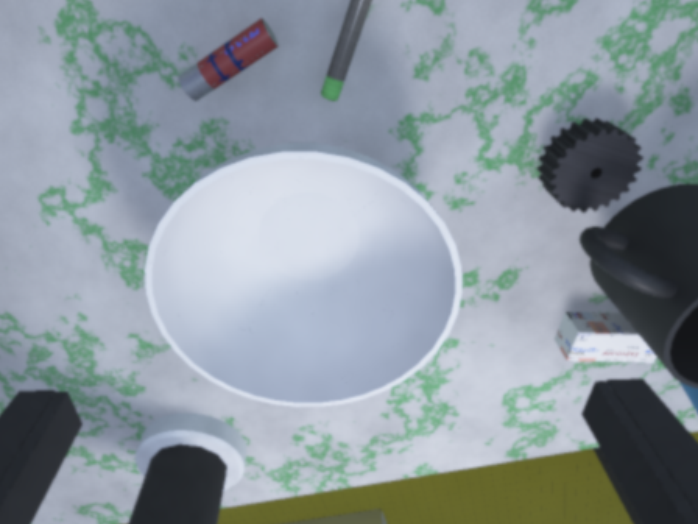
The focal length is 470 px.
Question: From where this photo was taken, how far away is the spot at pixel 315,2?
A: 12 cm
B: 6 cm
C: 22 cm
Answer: C

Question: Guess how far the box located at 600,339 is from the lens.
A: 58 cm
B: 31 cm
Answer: B

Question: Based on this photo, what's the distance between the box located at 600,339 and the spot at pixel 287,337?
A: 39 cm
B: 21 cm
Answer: B

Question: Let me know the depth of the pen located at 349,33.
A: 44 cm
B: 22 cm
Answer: B

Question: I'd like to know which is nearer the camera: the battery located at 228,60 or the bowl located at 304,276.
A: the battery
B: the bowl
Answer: A

